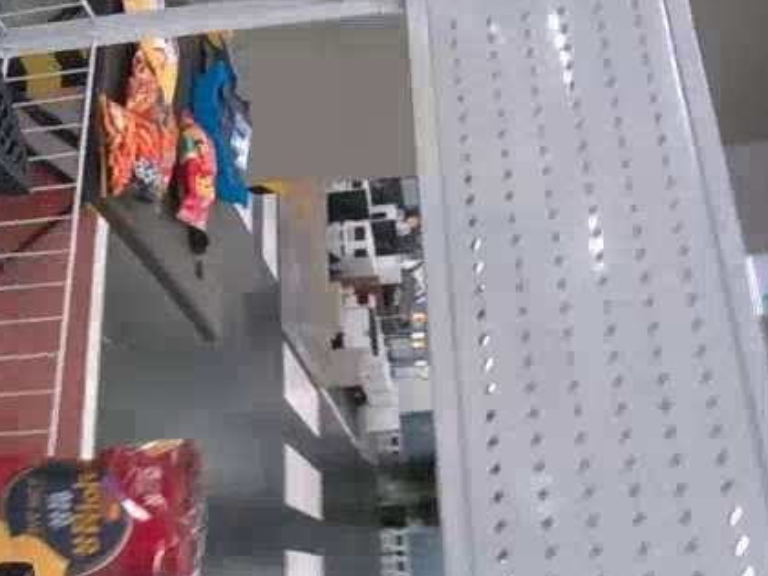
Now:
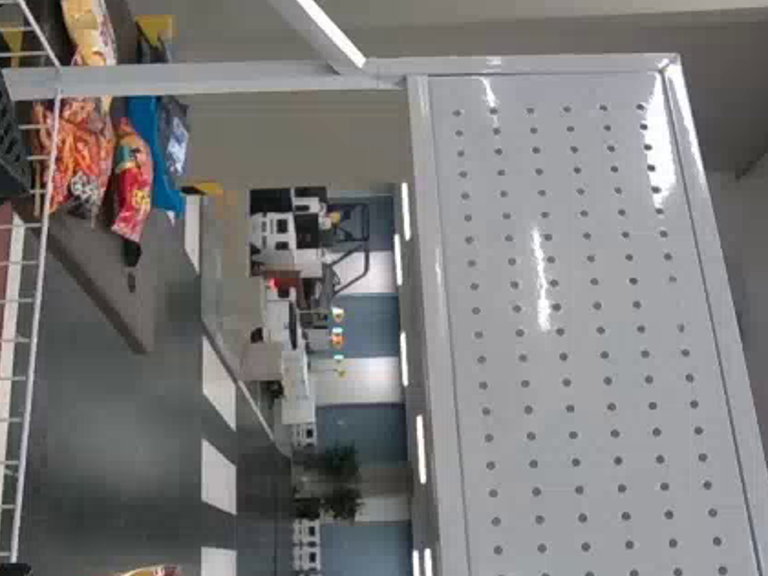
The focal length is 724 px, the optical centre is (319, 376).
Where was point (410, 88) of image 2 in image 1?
[409, 9]
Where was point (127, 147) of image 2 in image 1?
[189, 138]
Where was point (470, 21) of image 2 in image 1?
out of view
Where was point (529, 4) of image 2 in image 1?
out of view
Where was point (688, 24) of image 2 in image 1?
out of view
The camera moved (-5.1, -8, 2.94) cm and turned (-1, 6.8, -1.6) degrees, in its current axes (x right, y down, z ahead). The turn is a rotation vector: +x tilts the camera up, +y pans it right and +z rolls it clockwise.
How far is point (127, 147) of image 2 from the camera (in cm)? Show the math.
Same point in image 1: (189, 138)
Lens distortion: small
With the camera's turn undone = (189, 138) rotated by (1, -6.8, 1.6) degrees = (104, 112)
Disparity in y = 112 − 147 = -35 px
Pixels from centre = 112 − 376 = -264 px
Depth = (focal length × move down − pixels from centre × move ahead) ÷ disparity = (724 × (-8) − (-264) × 2.94) ÷ (-35) = (-5792 − (-776.16)) ÷ (-35) = -5015.84 ÷ (-35) = 143.3 cm
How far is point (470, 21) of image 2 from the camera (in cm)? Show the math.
Same point in image 1: out of view, so can't triangulate
Depth by eye ≈ 187.1 cm
